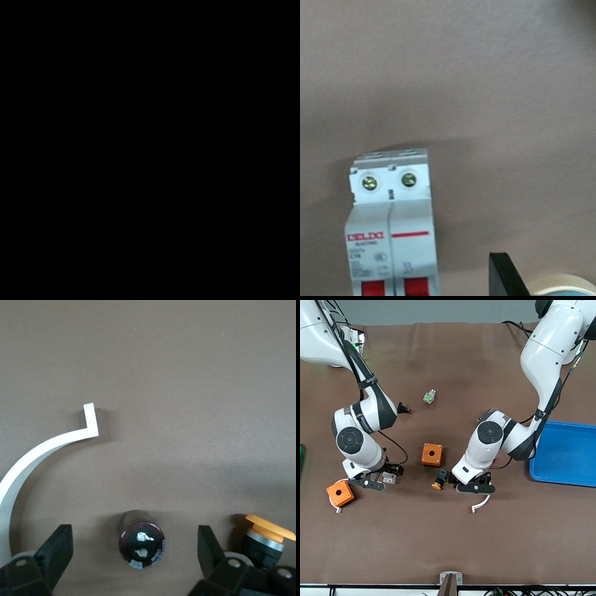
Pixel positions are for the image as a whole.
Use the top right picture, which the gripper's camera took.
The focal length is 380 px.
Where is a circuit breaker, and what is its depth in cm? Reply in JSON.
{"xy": [393, 246], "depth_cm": 15.3}
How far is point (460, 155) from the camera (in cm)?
21.1
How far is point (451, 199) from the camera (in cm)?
21.5
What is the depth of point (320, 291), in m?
0.228
